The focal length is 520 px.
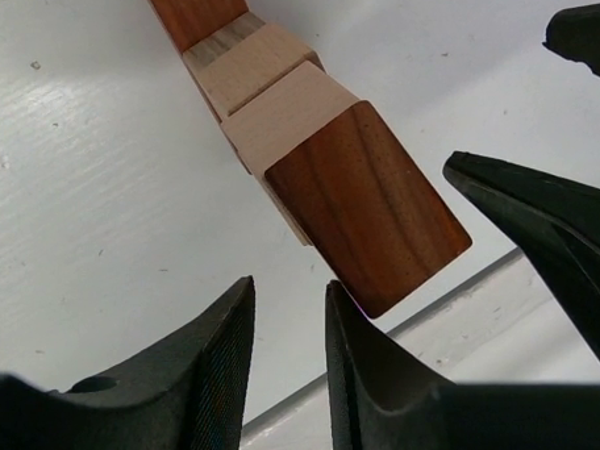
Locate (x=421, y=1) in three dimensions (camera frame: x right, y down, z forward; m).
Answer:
(0.056, -0.102, 0.233)

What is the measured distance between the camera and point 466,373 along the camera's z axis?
493 millimetres

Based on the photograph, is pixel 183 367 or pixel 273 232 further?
pixel 273 232

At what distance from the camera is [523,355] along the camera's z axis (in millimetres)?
559

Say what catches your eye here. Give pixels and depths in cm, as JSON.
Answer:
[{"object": "reddish-brown top block", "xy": [365, 207], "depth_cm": 11.6}]

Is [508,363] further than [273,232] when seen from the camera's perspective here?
Yes

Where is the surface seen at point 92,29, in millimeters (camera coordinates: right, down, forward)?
(-73, -69, 180)

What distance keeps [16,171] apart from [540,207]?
183 mm

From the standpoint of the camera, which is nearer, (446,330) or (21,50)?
(21,50)

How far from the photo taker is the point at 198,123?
219 millimetres

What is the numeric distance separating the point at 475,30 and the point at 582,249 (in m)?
0.180

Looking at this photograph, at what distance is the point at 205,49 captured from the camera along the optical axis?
176 mm

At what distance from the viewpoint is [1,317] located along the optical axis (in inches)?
9.10

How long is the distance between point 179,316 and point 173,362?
202 mm

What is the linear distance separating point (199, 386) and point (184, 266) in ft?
0.616

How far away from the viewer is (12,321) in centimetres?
23.5

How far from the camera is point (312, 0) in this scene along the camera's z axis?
0.210 m

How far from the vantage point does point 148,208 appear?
0.762ft
